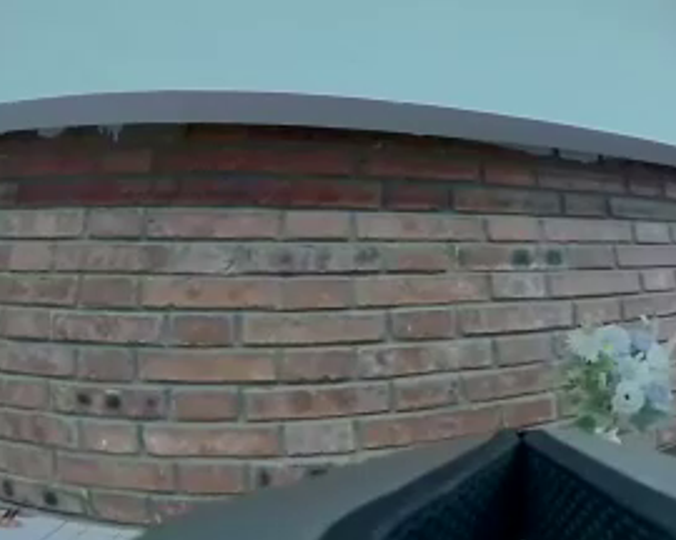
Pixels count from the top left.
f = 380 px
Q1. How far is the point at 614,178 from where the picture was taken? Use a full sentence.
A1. Along the camera's viewing axis, the point at 614,178 is 64.5 cm out.

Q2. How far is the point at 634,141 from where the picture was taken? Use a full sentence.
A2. Along the camera's viewing axis, the point at 634,141 is 53.9 cm out.

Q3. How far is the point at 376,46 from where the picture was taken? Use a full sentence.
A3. Along the camera's viewing axis, the point at 376,46 is 56.3 cm out.

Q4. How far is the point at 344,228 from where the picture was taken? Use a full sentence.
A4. Along the camera's viewing axis, the point at 344,228 is 65.9 cm out.

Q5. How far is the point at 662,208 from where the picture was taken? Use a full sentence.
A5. Along the camera's viewing axis, the point at 662,208 is 62.8 cm out.

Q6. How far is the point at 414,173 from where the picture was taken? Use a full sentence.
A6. Along the camera's viewing axis, the point at 414,173 is 66.6 cm out.

